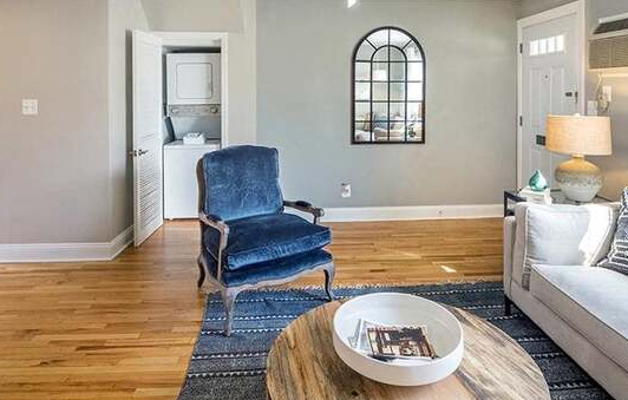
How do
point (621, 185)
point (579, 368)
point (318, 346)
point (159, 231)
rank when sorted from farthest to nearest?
point (159, 231) → point (621, 185) → point (579, 368) → point (318, 346)

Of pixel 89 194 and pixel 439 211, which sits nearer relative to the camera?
pixel 89 194

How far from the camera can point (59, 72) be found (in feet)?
13.7

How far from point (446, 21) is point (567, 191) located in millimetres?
2764

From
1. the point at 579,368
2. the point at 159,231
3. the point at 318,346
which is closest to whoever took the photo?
the point at 318,346

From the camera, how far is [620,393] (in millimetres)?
2026

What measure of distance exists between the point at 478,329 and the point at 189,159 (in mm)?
4372

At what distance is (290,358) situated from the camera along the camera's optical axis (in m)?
1.80

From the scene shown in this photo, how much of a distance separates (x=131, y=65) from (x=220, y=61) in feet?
4.54

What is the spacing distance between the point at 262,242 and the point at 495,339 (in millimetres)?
1542

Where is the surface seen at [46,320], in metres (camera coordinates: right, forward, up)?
(-1.58, 3.17, -0.71)

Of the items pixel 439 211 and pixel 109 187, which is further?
pixel 439 211

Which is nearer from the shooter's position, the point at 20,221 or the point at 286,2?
the point at 20,221

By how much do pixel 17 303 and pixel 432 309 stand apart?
276 centimetres

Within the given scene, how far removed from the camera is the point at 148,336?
292cm

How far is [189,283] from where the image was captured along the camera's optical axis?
12.4 feet

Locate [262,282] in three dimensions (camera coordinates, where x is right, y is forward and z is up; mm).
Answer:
(-300, 3090, -484)

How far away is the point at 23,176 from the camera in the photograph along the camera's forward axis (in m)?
4.25

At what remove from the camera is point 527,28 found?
5.30 metres

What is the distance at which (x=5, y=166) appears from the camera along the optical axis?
423cm

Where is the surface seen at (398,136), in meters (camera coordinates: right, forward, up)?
(0.92, 5.66, 0.70)

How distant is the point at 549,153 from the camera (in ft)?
16.2

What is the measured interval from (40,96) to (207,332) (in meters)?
2.53
